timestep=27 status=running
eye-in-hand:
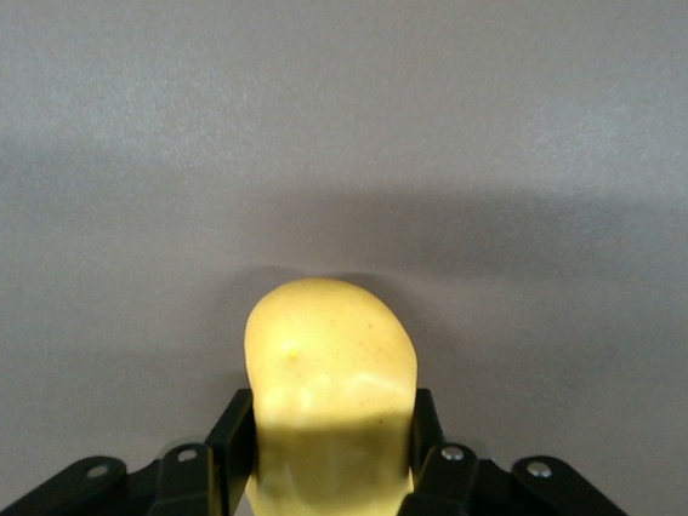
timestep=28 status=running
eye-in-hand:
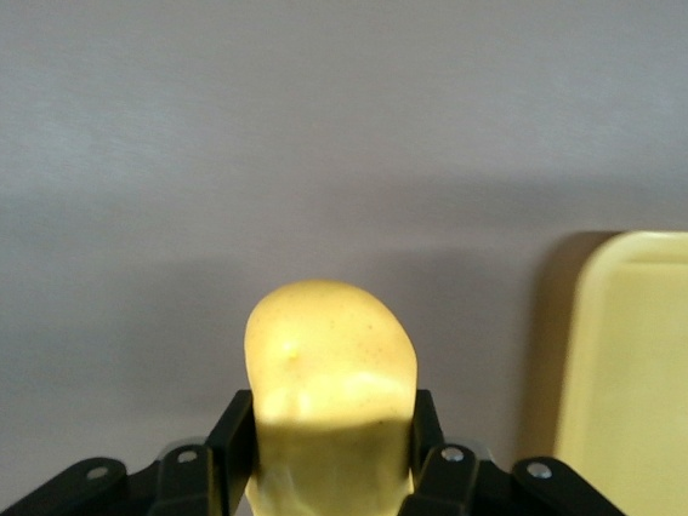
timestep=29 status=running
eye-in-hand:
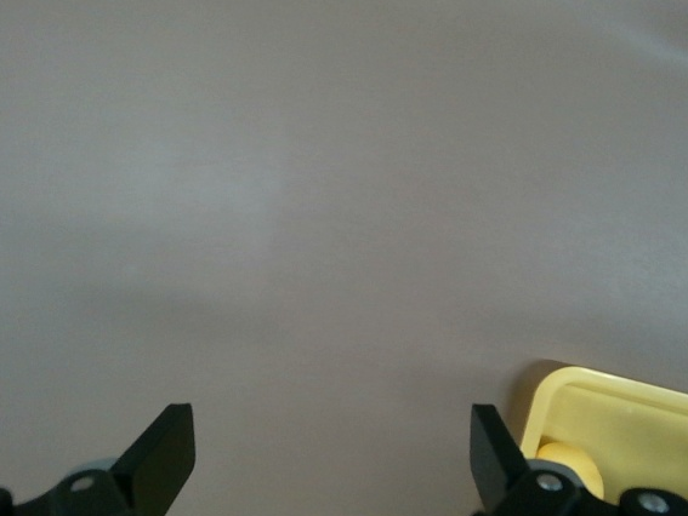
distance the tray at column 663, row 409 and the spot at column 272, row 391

~0.37 m

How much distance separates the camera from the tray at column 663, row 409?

~0.42 m

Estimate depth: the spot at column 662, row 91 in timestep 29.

~0.41 m

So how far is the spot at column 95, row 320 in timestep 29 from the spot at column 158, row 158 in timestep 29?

~0.18 m

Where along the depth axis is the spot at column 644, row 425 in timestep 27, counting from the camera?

~0.18 m

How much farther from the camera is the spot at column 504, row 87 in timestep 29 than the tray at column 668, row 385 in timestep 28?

0.14 m

